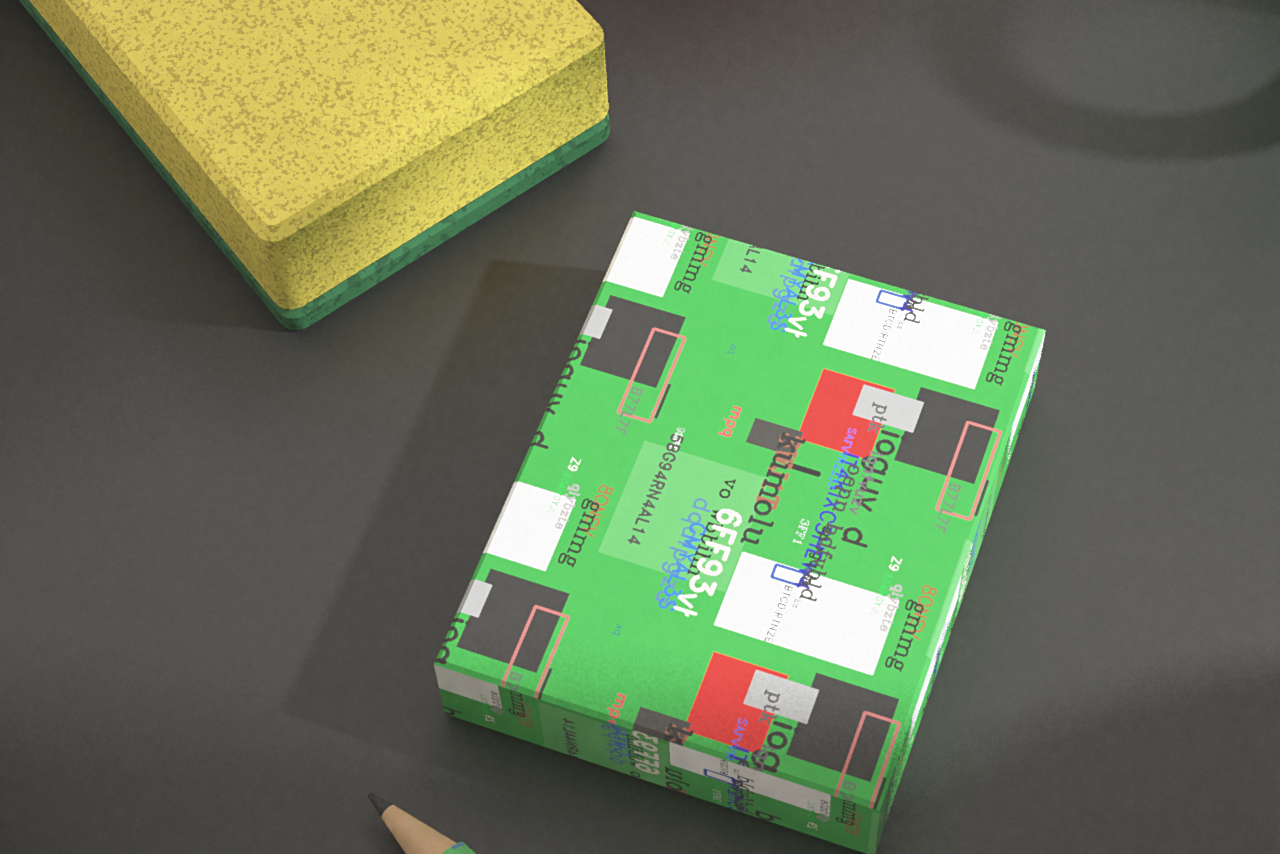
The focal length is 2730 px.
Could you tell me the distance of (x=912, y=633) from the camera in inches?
17.16

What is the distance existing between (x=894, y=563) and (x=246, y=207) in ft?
0.416

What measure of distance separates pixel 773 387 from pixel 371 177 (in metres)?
0.079

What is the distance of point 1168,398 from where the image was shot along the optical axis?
1.576 feet

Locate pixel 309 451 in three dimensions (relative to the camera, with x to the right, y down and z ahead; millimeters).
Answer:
(-58, 4, 480)

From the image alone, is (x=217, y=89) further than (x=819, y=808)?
Yes

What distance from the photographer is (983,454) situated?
0.452 m

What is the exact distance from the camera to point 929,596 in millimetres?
439

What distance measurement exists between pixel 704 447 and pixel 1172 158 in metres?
0.115

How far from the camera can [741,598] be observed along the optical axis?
440 millimetres

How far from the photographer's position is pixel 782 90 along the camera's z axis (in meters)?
0.516

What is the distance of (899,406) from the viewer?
0.457m

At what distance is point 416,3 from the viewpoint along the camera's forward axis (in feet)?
1.602

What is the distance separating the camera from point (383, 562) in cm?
46.9

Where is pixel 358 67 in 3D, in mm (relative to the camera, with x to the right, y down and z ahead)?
(-50, -63, 481)

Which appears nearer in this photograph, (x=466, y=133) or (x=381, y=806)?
(x=381, y=806)

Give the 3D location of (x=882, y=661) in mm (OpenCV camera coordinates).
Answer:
(39, 37, 434)

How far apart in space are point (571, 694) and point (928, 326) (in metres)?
0.090

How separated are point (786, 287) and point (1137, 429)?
0.067 meters

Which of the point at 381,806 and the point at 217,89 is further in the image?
the point at 217,89

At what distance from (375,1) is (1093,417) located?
0.148m
